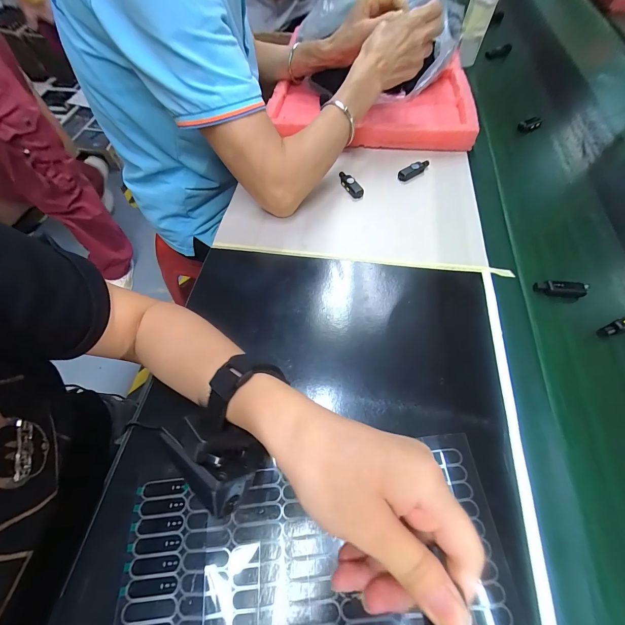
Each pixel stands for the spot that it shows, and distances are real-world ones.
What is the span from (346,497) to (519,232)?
1.464 ft

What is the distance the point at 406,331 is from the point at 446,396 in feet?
0.262

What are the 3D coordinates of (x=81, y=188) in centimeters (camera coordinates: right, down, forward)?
(-81.6, -43.8, 102.9)

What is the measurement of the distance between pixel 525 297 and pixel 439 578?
0.337 metres

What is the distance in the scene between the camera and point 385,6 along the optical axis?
1.471 ft

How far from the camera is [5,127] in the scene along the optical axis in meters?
0.753

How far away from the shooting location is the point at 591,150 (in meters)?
0.780

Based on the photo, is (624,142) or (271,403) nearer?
(271,403)

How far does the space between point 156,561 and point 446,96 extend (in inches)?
30.50

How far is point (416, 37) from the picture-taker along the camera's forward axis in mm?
388

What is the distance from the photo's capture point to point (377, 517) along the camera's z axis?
121mm

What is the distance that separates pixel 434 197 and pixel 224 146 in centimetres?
31.9

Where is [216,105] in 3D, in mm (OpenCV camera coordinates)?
(-103, -223, 315)

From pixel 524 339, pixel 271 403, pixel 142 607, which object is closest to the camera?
pixel 271 403

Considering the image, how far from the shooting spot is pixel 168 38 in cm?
28.1

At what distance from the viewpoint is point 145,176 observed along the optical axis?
0.537 m

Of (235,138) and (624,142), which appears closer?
(235,138)

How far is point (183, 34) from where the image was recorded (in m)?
0.282

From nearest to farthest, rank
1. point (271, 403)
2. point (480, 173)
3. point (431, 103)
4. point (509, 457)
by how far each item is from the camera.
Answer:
1. point (271, 403)
2. point (509, 457)
3. point (480, 173)
4. point (431, 103)

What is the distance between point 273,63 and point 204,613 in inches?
33.18

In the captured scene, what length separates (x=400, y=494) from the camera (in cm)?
12.5

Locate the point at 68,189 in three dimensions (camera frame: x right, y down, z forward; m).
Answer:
(-0.777, -0.390, 0.927)

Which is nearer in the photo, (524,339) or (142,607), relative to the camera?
(142,607)
